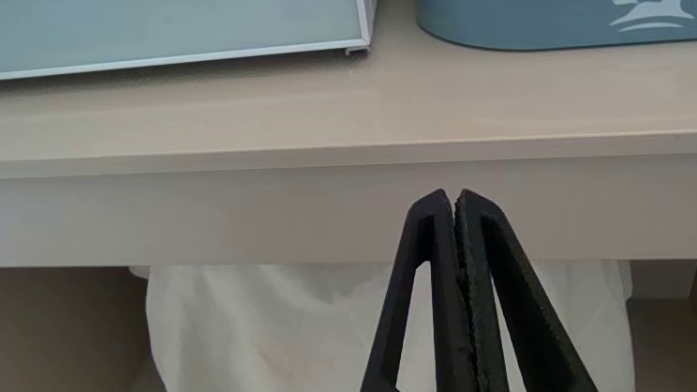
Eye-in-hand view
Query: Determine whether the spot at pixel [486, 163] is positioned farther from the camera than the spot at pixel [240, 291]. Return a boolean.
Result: False
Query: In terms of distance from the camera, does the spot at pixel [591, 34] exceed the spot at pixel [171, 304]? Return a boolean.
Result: False
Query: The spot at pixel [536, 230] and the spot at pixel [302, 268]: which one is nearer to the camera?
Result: The spot at pixel [536, 230] is the nearer one.
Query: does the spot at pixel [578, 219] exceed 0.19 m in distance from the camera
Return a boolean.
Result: True
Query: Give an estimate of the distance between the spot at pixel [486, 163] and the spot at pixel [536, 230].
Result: About 0.06 m apart.
